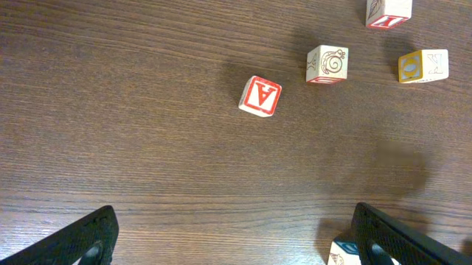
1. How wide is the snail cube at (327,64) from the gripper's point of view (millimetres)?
40mm
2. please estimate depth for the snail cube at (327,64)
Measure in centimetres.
23.2cm
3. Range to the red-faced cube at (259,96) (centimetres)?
22.3cm
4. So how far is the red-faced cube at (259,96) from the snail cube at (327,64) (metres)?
0.075m
